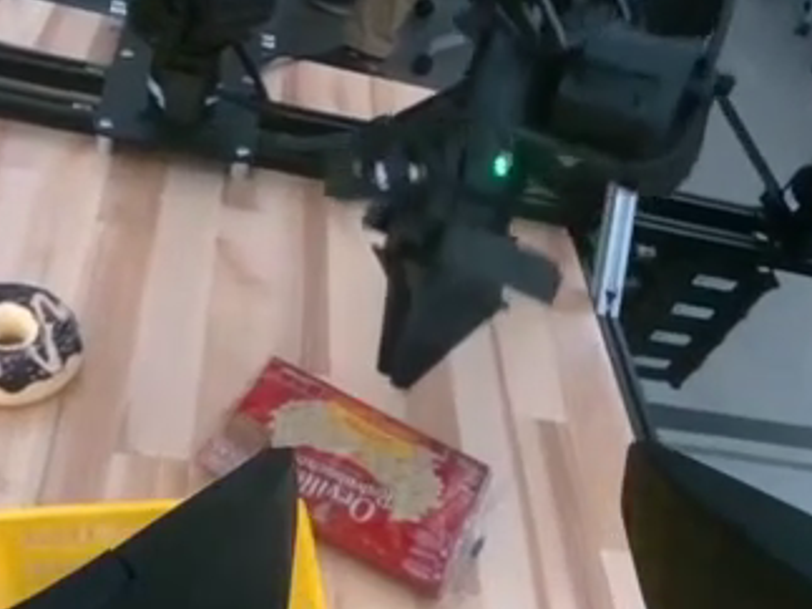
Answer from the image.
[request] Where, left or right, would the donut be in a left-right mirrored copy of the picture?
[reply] right
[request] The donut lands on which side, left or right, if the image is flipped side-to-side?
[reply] right
